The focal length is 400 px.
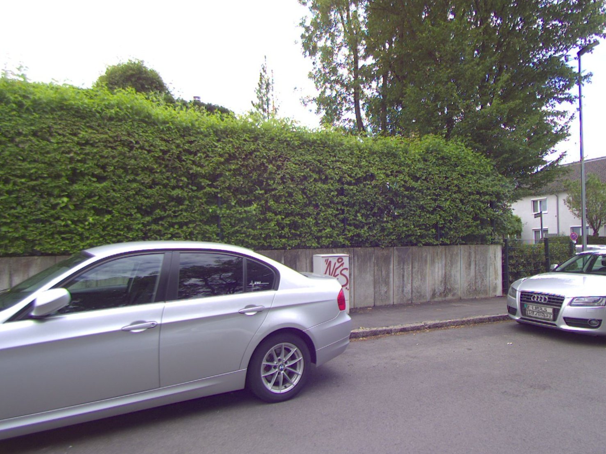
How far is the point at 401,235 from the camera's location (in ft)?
29.4

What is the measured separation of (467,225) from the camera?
9.43 meters

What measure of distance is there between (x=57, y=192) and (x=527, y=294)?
7.34 meters

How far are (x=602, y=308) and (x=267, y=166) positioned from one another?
18.9ft

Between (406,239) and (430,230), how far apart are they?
1.96 feet

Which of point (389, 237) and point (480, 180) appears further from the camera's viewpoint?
point (480, 180)

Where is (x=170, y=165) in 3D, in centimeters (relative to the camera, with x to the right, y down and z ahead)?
(-219, -99, 688)

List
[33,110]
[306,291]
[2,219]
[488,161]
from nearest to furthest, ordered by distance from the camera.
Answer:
[306,291], [2,219], [33,110], [488,161]

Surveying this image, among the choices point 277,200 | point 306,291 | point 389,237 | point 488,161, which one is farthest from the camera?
point 488,161

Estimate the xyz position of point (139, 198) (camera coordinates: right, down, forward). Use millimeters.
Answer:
(-2492, -411, 6309)

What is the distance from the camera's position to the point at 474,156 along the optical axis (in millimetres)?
10256

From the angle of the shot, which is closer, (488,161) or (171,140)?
(171,140)

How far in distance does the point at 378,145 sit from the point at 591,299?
16.0 feet

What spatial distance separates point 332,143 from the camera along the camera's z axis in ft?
27.4

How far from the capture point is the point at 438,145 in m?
9.78

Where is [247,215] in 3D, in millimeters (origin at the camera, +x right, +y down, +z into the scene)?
(-995, -196, 7344)

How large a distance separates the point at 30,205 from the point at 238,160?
3107 mm

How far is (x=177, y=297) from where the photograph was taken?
4.83 metres

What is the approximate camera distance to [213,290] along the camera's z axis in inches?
187

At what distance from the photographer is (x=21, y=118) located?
5.82 metres

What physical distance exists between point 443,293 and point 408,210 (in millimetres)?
2026

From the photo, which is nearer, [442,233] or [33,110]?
[33,110]

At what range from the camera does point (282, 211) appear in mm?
7868
